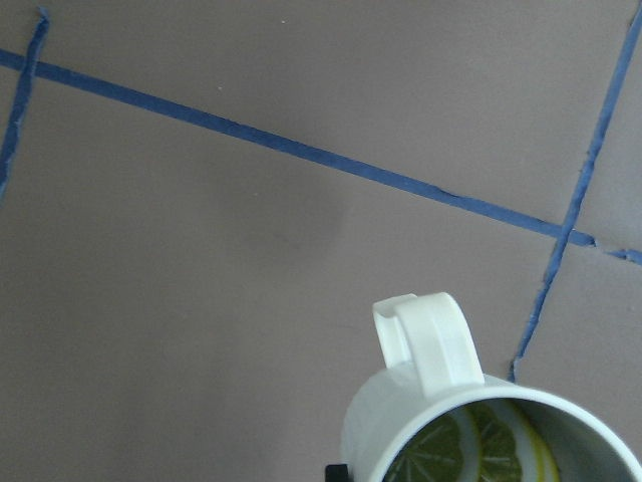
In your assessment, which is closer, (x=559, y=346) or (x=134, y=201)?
(x=134, y=201)

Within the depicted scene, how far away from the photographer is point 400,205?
0.34 metres

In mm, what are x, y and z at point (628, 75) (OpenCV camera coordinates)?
(232, -127, 351)

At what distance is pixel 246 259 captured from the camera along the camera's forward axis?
332 millimetres

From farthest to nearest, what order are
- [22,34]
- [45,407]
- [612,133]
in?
[612,133], [45,407], [22,34]

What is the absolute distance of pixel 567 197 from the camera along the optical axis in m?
0.36

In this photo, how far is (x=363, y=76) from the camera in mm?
325

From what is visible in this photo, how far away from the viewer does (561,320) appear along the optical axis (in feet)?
1.22

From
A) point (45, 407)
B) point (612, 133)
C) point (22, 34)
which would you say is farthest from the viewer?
point (612, 133)

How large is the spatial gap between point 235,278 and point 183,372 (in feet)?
0.26

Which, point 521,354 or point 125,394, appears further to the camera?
point 521,354

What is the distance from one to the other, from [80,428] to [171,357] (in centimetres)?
8.2

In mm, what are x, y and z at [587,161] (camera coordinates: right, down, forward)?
(203, -63, 356)

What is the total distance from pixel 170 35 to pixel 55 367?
0.24 metres

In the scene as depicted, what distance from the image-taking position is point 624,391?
0.39 m

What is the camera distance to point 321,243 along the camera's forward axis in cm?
33.8

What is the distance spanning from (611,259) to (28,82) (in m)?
0.44

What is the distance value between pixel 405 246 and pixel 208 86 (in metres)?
0.18

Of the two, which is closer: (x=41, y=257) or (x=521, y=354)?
(x=41, y=257)

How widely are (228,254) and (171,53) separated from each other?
0.455ft

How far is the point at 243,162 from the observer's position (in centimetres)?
32.3

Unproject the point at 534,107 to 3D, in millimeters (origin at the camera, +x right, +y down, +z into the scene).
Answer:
(157, -100, 344)

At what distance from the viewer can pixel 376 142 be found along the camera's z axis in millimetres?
333
